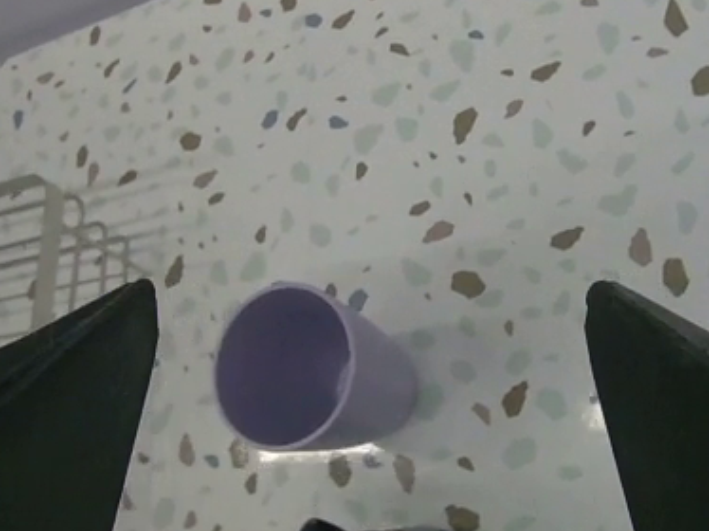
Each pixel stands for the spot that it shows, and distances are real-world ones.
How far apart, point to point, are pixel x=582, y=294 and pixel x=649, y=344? 296 mm
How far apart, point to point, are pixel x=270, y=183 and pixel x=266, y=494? 203 mm
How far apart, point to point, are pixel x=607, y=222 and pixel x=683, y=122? 70 mm
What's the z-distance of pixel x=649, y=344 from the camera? 116 mm
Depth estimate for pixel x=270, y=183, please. 518 mm
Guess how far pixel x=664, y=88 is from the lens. 408 mm
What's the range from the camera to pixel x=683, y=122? 399 mm
